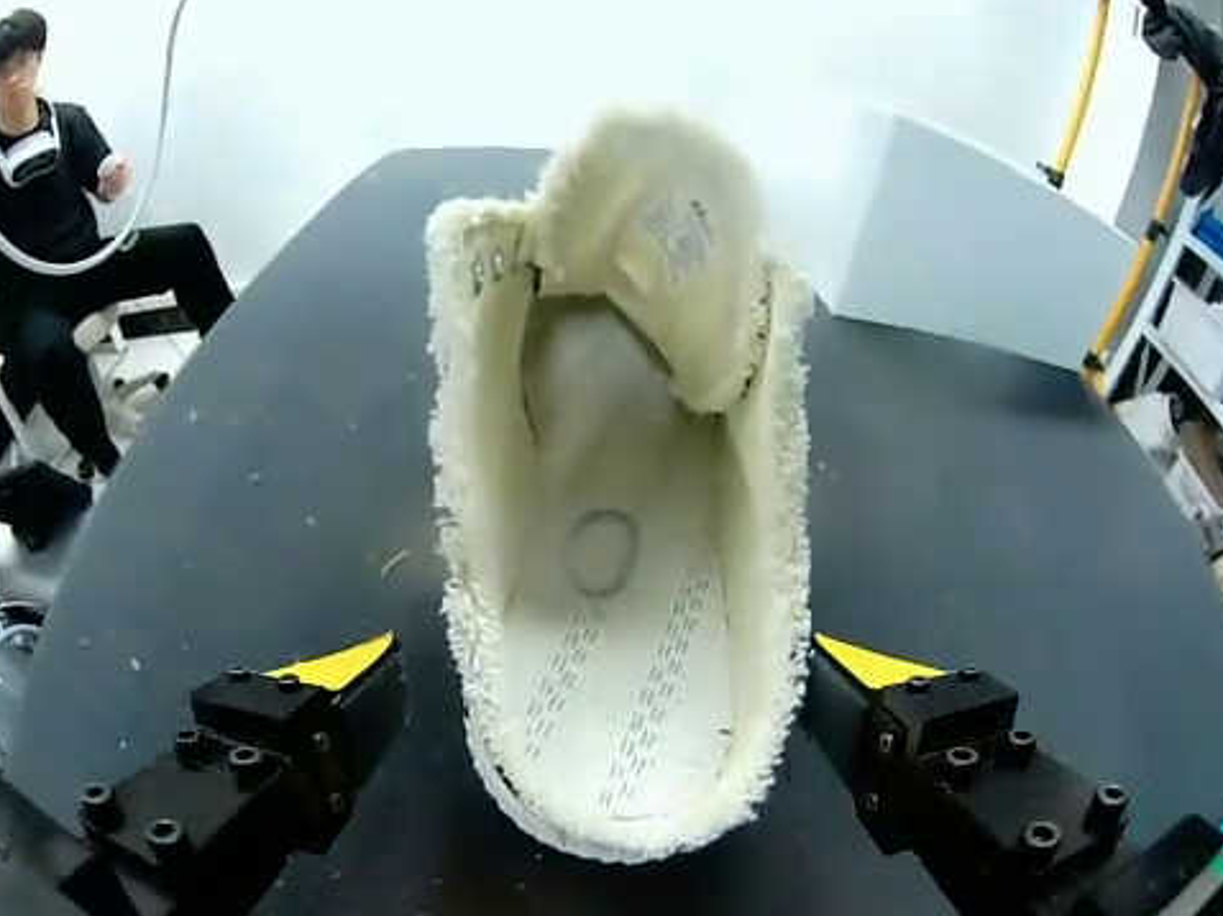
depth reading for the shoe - 7 inches
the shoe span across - 3 inches
